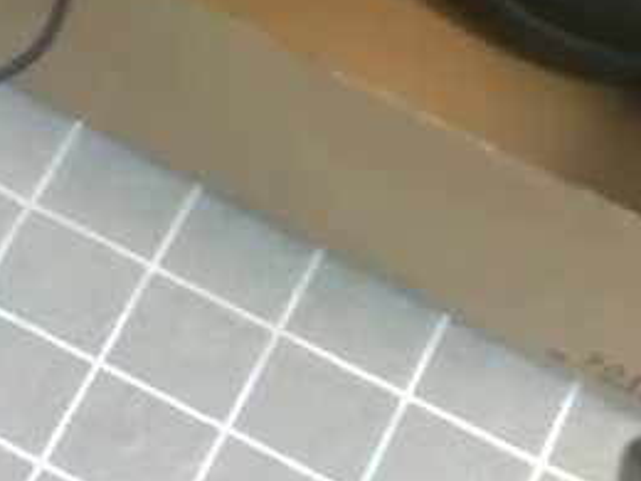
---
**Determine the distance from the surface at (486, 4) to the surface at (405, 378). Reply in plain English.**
I get 13.7 cm.

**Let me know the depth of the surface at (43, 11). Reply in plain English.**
The surface at (43, 11) sits about 45.1 cm away.

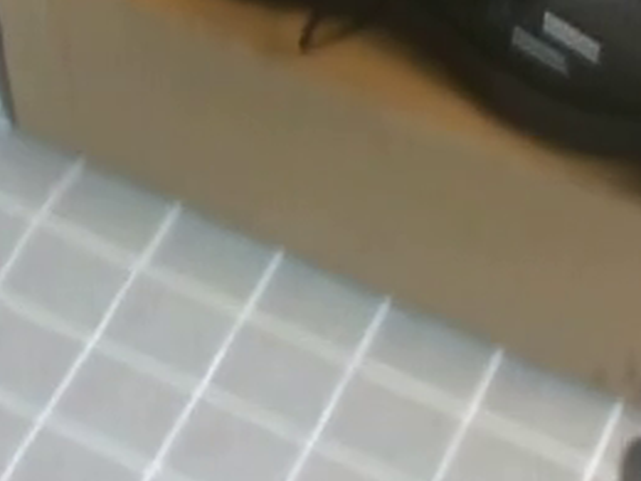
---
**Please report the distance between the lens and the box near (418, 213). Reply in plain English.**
The camera is 53.9 cm from the box near (418, 213).

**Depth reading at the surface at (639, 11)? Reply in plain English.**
61.0 cm from the camera.

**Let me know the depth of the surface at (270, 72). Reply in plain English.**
About 51.0 cm.

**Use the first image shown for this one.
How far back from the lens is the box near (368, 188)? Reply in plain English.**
It's about 45.1 cm away.

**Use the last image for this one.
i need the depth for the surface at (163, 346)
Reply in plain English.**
Roughly 58.5 cm from the viewpoint.

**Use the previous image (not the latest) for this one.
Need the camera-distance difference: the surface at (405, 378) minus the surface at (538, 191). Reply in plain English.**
The gap is 10.0 cm.

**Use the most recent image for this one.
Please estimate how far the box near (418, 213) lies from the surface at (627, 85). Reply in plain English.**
Straight line: 12.4 cm.

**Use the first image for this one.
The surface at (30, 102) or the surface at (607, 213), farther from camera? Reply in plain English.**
The surface at (30, 102) is further away.

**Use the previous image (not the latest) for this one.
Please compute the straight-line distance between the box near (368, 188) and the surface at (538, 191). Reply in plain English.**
Close to 6.4 cm.

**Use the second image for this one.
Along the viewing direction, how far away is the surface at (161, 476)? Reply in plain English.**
55.5 cm or so.

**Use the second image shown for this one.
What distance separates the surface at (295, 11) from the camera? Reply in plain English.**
Close to 67.5 cm.

